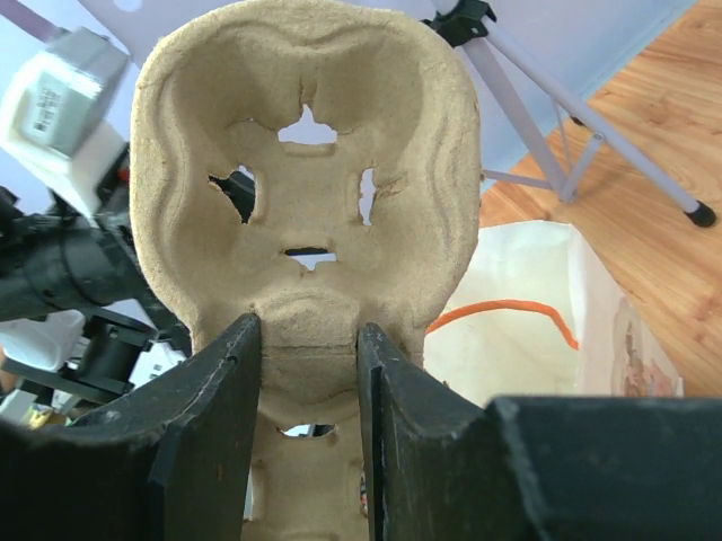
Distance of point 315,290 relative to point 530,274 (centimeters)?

19.0

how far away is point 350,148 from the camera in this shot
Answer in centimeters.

17.8

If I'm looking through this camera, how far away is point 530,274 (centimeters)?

30.2

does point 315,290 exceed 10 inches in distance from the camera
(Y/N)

N.

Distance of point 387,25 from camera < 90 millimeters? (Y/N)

N.

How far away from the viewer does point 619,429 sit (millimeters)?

35

